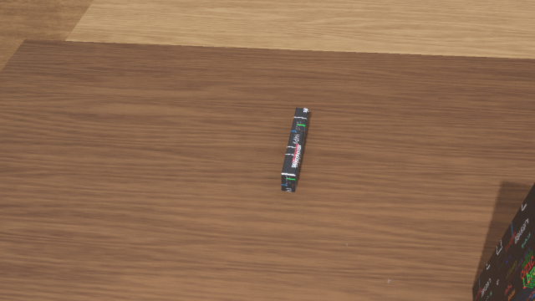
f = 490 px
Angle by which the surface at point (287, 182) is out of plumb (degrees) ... 0
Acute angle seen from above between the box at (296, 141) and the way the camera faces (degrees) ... 12
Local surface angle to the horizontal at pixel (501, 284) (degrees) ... 90
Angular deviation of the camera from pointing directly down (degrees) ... 43
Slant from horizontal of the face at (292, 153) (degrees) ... 0
